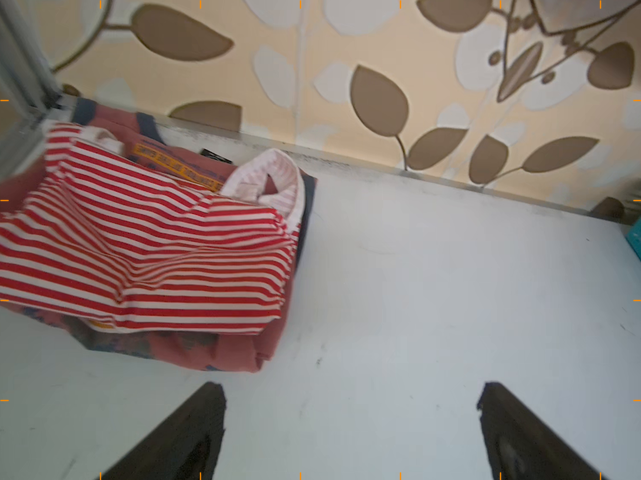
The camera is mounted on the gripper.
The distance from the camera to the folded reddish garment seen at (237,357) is 24.1 centimeters.
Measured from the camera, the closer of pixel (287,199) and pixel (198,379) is pixel (198,379).
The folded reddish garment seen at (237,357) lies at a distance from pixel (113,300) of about 9.7 centimeters.
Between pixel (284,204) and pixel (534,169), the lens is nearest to pixel (284,204).
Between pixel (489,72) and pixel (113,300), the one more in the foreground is pixel (113,300).
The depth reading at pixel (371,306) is 32.2 centimeters.
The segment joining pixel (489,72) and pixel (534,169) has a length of 22.0 centimeters.
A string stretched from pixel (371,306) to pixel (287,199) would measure 14.7 centimeters.
